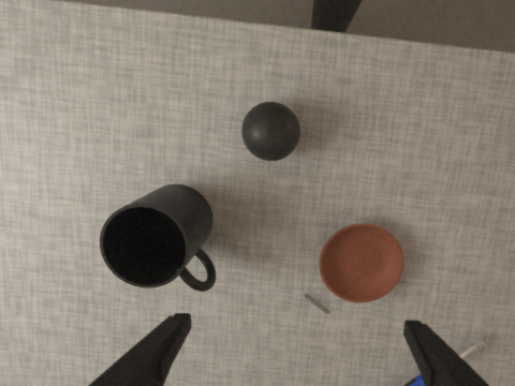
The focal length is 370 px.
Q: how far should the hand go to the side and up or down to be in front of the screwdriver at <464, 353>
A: Right 19.9 cm, then down 20.5 cm.
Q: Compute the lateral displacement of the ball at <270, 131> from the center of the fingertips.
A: Left 2.9 cm.
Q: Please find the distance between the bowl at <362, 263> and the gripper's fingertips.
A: 30.5 cm.
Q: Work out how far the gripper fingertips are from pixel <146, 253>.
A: 30.7 cm.
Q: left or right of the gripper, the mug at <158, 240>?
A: Left.
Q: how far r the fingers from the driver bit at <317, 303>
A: 31.6 cm.
